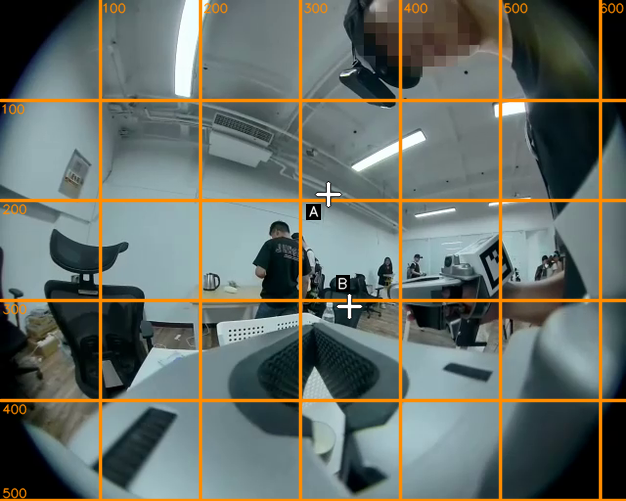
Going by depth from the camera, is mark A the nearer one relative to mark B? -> no
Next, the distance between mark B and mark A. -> Close to 2.54 m.
